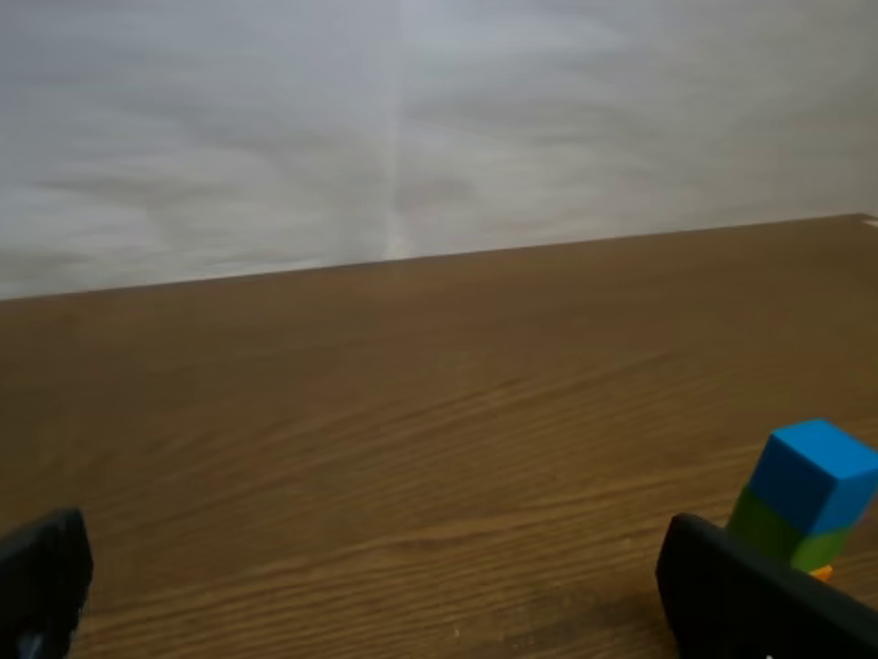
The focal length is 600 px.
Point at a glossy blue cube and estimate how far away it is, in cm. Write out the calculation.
Pixel: (822, 473)
Edge pixels: (788, 522), (842, 432)
Apparent size = √((842 − 788)² + (522 − 432)²) = 105 px
Real size ≈ 3.8 cm
Distance = focal length × real size / apparent size = 600 × 3.8 / 105 = 21.7 cm
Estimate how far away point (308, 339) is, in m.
0.524
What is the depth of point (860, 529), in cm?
34.5
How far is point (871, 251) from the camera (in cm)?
77.6
